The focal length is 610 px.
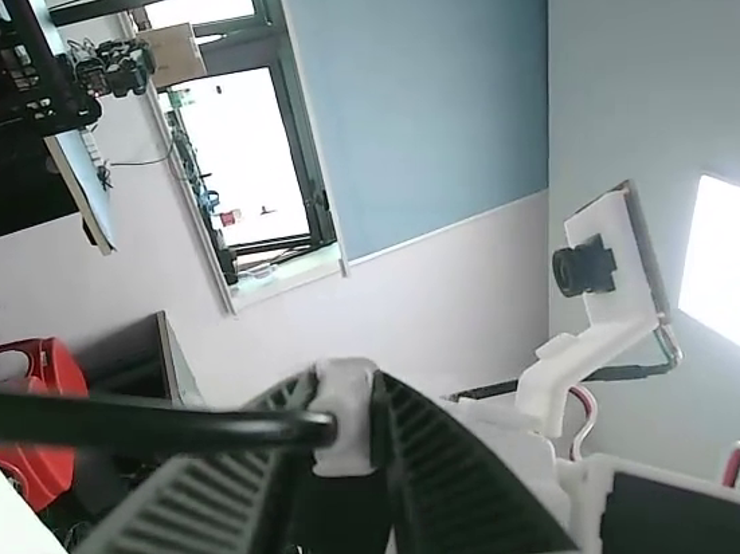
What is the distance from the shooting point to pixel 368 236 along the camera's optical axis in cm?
232.8

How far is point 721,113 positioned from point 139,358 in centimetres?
197.2

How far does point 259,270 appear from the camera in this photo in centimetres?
231.8

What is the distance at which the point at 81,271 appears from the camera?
200.9cm

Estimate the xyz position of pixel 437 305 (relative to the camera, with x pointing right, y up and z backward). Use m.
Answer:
(0.295, -0.124, -2.654)

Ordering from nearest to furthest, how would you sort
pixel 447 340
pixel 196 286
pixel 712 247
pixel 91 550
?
pixel 91 550
pixel 712 247
pixel 196 286
pixel 447 340

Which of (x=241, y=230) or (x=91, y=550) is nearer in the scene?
(x=91, y=550)

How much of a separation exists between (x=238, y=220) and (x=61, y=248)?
599 mm

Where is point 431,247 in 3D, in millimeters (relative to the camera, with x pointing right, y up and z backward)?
(256, 122, -2503)

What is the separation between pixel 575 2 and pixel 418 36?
0.53 metres

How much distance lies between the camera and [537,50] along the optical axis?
2.22m

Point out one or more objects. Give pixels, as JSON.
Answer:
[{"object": "small white two-prong plug", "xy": [341, 392]}]

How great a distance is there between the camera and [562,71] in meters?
2.19

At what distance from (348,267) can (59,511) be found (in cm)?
124.7

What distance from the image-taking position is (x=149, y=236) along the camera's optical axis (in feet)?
6.71

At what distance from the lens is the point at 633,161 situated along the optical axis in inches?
77.81

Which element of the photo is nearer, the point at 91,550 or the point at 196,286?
the point at 91,550

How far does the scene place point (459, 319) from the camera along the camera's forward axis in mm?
2741
